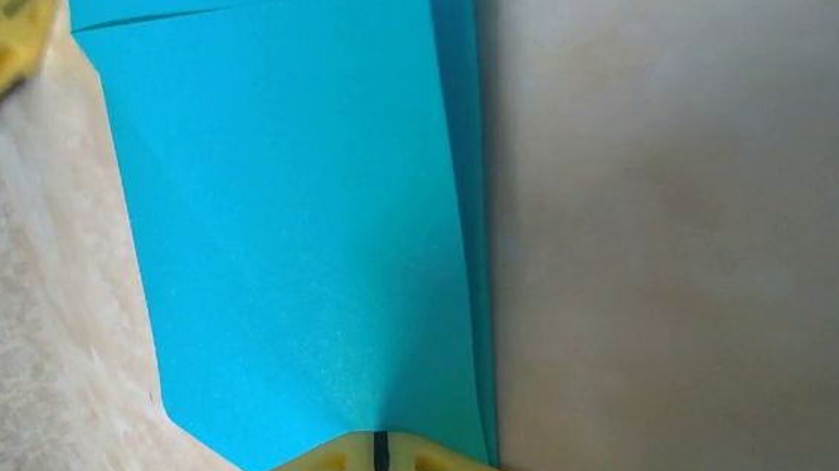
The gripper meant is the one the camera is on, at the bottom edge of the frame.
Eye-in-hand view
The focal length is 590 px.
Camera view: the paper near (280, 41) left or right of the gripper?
Left

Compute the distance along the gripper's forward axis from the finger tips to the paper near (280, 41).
1.6 centimeters

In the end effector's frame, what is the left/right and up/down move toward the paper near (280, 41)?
1.4 centimeters to the left, 6.2 centimeters up

